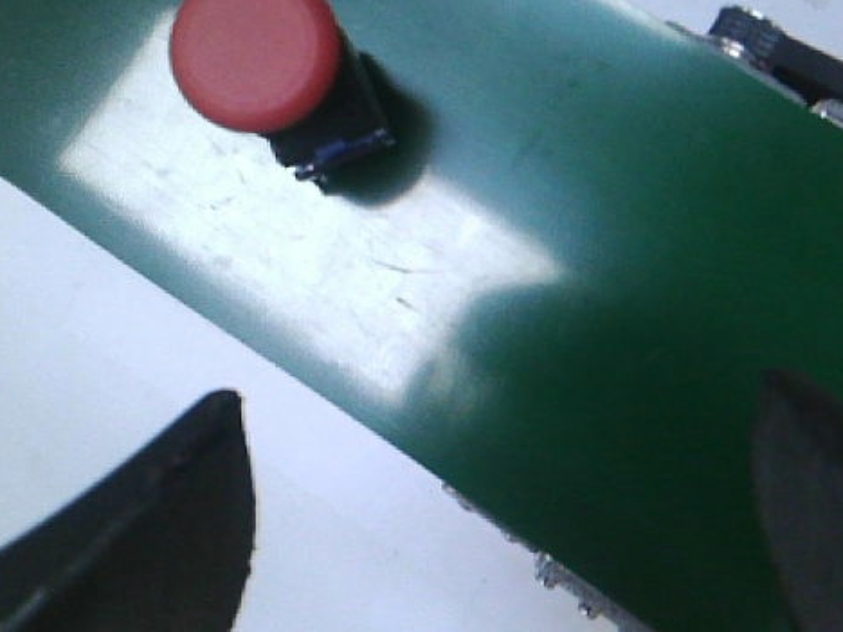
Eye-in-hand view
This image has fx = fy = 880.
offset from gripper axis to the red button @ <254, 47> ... left: 51 mm; up: 39 mm
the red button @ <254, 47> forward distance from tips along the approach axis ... 77 mm
